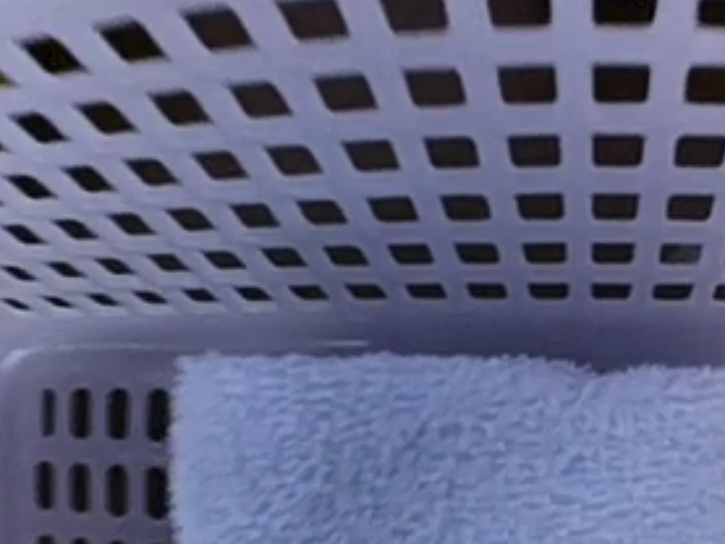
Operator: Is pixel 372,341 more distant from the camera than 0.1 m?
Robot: Yes.
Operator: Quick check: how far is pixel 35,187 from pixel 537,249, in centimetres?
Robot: Approximately 7.8 cm.
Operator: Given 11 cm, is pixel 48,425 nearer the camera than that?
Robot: No.
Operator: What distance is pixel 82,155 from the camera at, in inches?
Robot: Approximately 4.7 in.
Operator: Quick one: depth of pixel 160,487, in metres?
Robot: Approximately 0.181 m.
